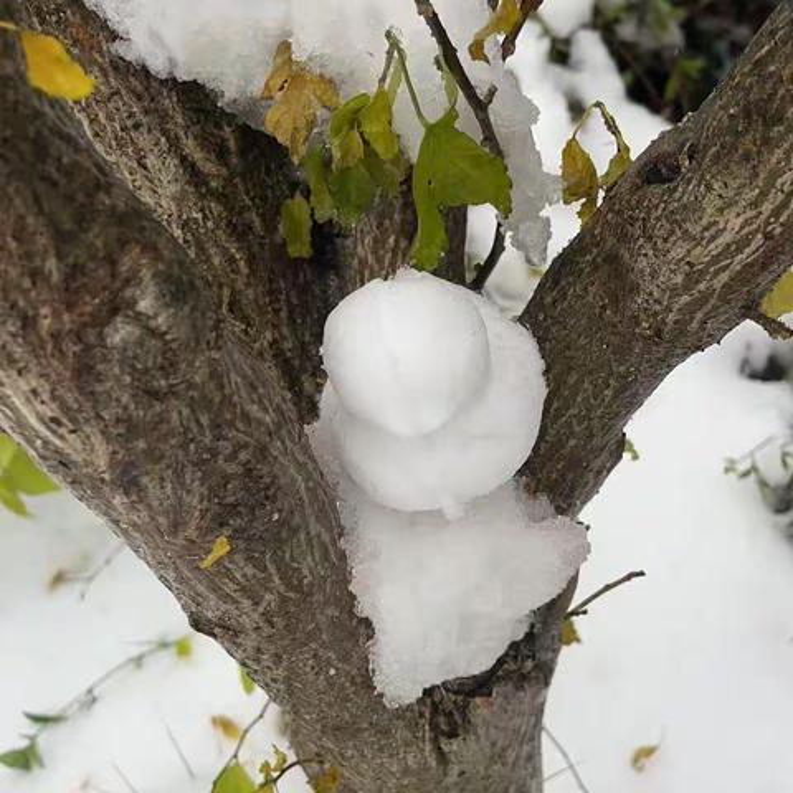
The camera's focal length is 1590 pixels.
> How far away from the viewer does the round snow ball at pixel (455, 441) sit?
About 63 cm.
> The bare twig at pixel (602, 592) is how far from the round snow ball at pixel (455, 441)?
About 21 cm.
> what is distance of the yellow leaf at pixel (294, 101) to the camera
About 62 cm.
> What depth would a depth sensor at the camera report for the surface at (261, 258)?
About 72 cm.
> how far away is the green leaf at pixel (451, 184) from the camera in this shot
About 59 cm.
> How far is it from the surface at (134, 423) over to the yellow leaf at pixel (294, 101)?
About 17 cm.
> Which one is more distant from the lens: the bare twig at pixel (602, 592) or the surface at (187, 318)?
The bare twig at pixel (602, 592).
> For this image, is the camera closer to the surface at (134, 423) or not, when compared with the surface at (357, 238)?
Yes.
